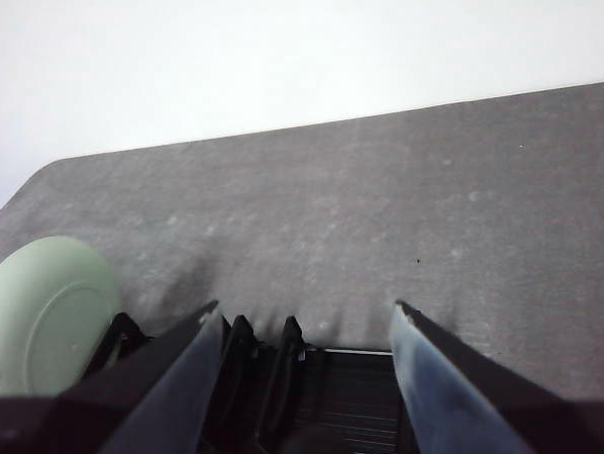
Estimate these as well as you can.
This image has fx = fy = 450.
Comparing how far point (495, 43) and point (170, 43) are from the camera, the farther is point (170, 43).
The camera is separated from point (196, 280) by 58.0 centimetres.
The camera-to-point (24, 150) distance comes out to 95.9 centimetres.
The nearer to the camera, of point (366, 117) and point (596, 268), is point (596, 268).
